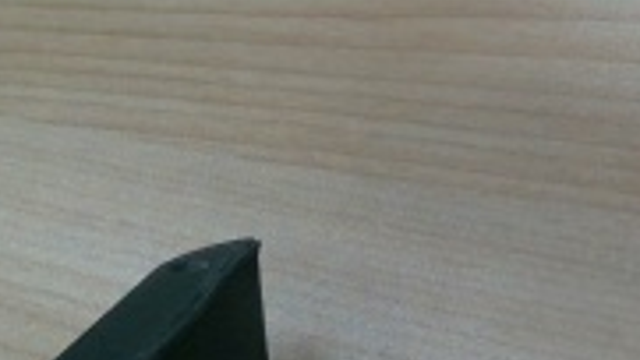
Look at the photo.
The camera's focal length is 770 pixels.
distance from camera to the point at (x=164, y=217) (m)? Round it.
Roughly 0.12m.
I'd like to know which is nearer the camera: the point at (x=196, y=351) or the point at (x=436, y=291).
The point at (x=196, y=351).
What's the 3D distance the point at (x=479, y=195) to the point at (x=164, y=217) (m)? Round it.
Roughly 0.05m.
